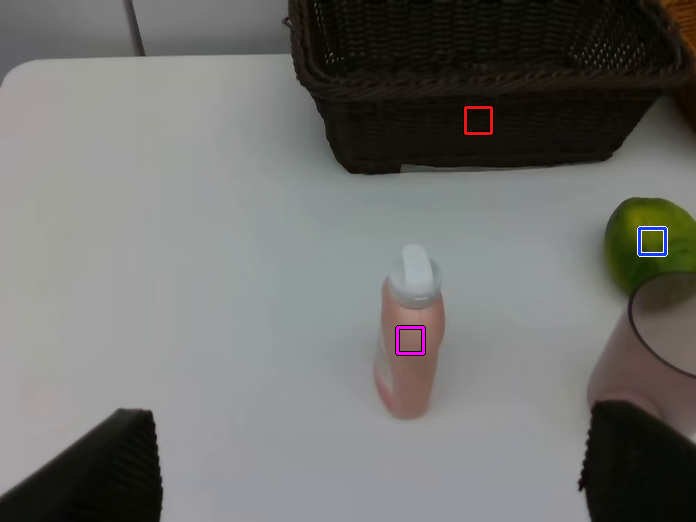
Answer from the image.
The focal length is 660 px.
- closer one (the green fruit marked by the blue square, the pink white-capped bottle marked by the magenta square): The pink white-capped bottle
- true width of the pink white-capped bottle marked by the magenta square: 1.3 inches
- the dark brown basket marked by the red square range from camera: 19.1 inches
